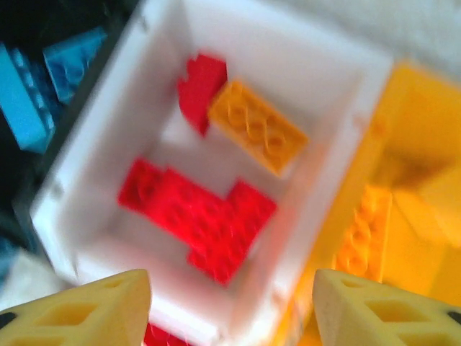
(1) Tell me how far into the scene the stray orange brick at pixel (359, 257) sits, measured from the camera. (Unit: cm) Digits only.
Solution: 17.5
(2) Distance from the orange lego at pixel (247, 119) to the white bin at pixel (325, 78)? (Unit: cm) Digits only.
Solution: 5.2
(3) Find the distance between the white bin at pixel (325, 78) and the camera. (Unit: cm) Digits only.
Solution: 15.6
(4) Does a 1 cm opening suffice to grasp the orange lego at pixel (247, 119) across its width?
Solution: nope
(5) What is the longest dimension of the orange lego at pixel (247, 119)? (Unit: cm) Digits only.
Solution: 6.1
